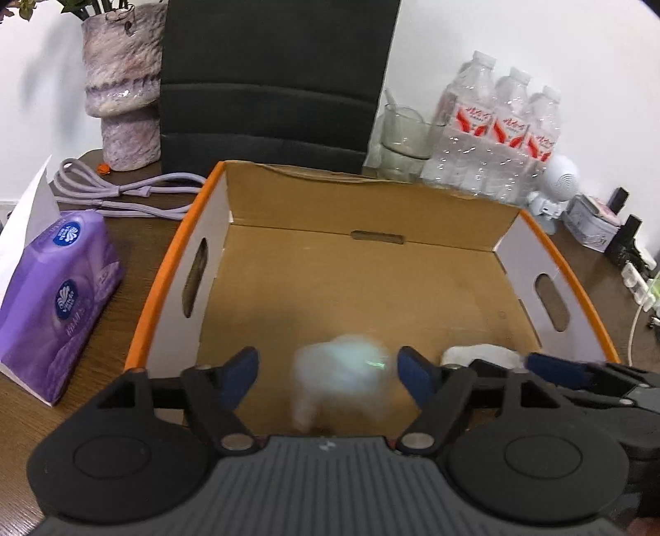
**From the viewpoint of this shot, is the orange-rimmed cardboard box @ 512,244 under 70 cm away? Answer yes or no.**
Yes

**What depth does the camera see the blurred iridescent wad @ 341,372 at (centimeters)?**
The depth is 21.1 cm.

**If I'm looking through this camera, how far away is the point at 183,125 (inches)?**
The camera is 12.0 in from the point at 183,125.

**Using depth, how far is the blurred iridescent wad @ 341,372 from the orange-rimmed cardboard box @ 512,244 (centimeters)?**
It comes to 25.2 cm.

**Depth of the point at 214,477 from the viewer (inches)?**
Looks like 1.8 in.

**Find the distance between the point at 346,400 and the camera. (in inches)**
7.7 in from the camera.

